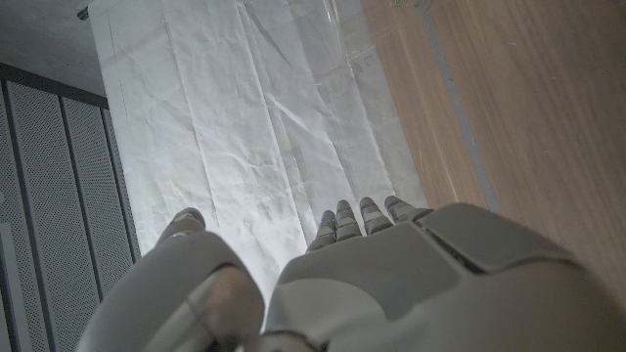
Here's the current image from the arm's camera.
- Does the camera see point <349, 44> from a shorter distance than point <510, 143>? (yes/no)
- No
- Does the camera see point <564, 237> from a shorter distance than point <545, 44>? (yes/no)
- No
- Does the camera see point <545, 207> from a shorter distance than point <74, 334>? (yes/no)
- Yes
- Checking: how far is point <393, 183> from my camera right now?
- Approx. 537 millimetres
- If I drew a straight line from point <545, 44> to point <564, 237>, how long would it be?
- Approx. 139 millimetres
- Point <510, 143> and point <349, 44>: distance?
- Approx. 479 millimetres
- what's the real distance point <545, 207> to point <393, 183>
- Approx. 350 millimetres
